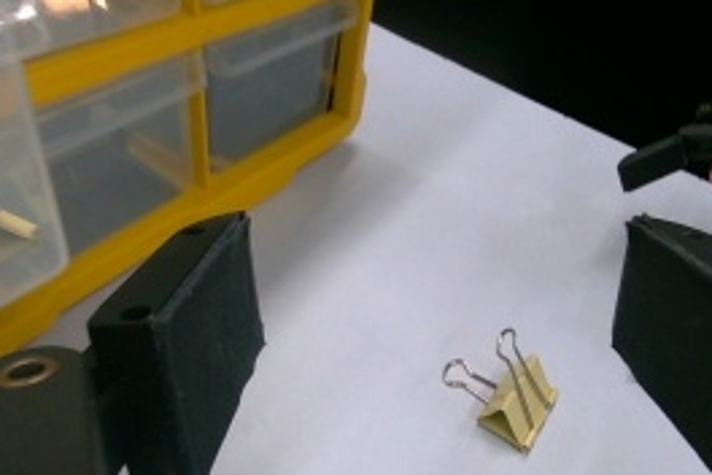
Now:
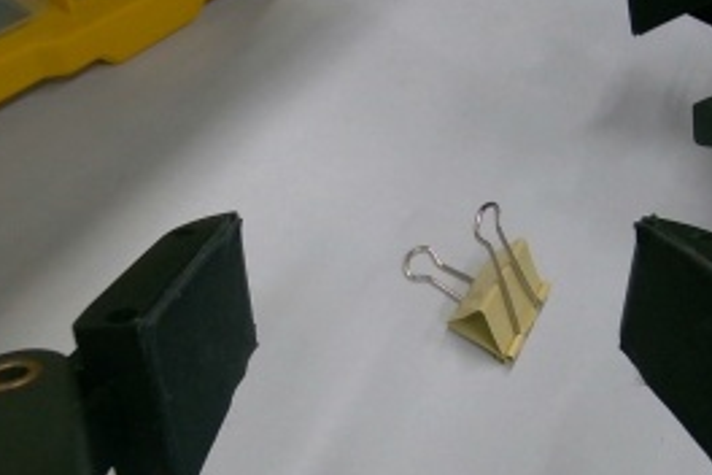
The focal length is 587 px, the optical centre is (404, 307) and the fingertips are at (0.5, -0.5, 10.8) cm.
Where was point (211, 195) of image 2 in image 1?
[297, 319]
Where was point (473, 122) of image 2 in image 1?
[496, 262]
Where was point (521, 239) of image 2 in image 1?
[533, 355]
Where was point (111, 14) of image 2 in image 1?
[234, 189]
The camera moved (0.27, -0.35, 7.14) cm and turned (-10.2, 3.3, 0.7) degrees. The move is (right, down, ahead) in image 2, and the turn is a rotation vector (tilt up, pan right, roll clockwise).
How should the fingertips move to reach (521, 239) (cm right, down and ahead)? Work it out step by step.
Same point in image 1: (533, 355)
Lens distortion: small
Without the rotation = (533, 355) rotated by (10.2, -3.3, -0.7) degrees = (498, 249)
Shift in x = 498 - 521 = -23 px
Pixels from centre = 498 - 404 = 94 px
Depth = (focal length × move right - pixels from centre × move ahead) / shift = (587 × 0.27 - 94 × 7.14) / (-23) = (158.49 - 671.16) / (-23) = -512.67 / (-23) = 22.3 cm
Right of the camera = (x - centre x) × depth / focal length = (521 - 404) × 22.3 / 587 = 4.4 cm
Down from the camera = (y - centre y) × depth / focal length = (239 - 307) × 22.3 / 587 = -2.6 cm
From the fingertips = (right, down, depth) - fingertips = (4.4, -2.6, 22.3) - (0.5, -0.5, 10.8) = (3.9, -2.1, 11.5) cm
Between the fingers? no
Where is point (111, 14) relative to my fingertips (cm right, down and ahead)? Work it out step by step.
Same point in image 1: (234, 189)
Lens distortion: small
Without the rotation = (234, 189) rotated by (10.2, -3.3, -0.7) degrees = (184, 74)
Shift in x = 184 - 111 = 73 px
Pixels from centre = 184 - 404 = -220 px
Depth = (focal length × move right - pixels from centre × move ahead) / shift = (587 × 0.27 - (-220) × 7.14) / 73 = (158.49 - (-1570.8)) / 73 = 1729.29 / 73 = 23.7 cm
Right of the camera ≈ -11.9 cm
Down from the camera ≈ -12.0 cm
From the fingertips = (right, down, depth) - fingertips = (-11.9, -12.0, 23.7) - (0.5, -0.5, 10.8) = (-12.4, -11.5, 12.9) cm
Between the fingers? no
